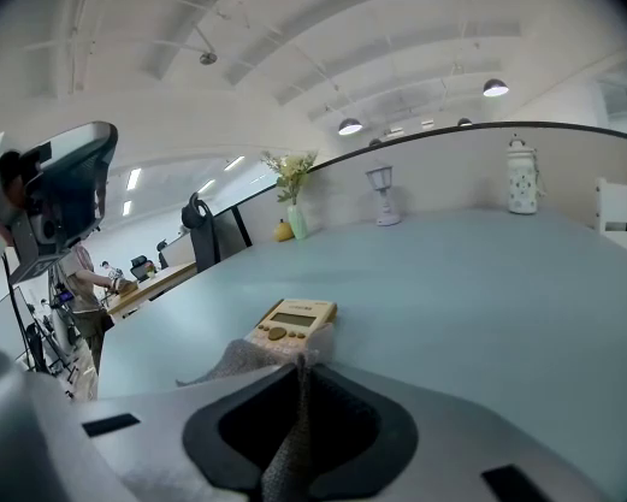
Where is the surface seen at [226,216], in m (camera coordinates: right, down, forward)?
(-0.518, -0.218, 1.028)

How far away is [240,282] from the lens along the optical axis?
42.1 centimetres

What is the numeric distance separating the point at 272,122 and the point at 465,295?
15.237ft

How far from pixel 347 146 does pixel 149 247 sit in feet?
22.978

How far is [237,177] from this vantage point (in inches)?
233.58

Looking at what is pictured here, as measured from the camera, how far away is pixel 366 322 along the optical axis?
0.175m

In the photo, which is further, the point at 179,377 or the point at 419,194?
the point at 419,194

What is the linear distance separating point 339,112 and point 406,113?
6.574 ft

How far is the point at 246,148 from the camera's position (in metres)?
3.117

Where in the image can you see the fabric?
(240,359)

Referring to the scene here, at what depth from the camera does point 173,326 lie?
11.31 inches

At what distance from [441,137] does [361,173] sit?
279 mm

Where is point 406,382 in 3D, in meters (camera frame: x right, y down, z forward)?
(0.066, 0.090, 0.100)

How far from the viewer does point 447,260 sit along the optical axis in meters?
0.238

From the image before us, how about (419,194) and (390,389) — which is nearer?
(390,389)

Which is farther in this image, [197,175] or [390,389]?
[197,175]

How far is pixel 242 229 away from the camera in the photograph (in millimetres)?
1014

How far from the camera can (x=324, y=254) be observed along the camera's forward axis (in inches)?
16.78
